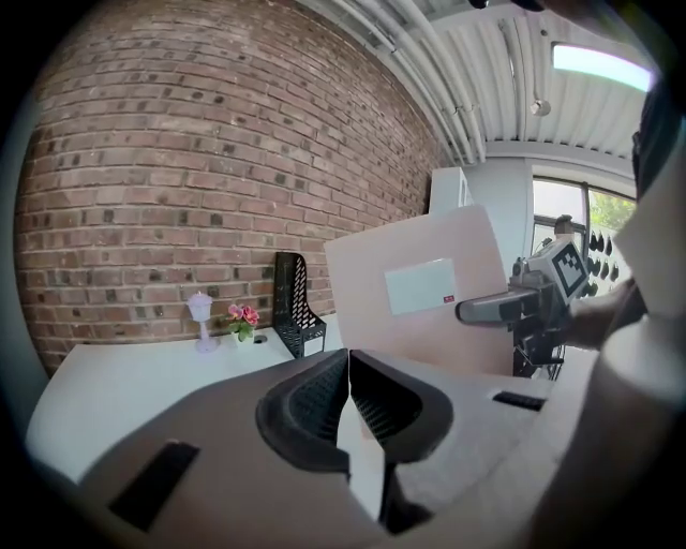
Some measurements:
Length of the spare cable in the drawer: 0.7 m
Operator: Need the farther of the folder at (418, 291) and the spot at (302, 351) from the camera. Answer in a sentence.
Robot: It would be the spot at (302, 351).
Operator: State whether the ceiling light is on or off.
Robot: On
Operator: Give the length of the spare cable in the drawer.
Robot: 0.7 m
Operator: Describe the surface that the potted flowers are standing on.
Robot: The potted flowers are standing on a white tabletop.
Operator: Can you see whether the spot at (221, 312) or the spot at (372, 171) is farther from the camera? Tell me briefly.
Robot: Looks like the spot at (372, 171).
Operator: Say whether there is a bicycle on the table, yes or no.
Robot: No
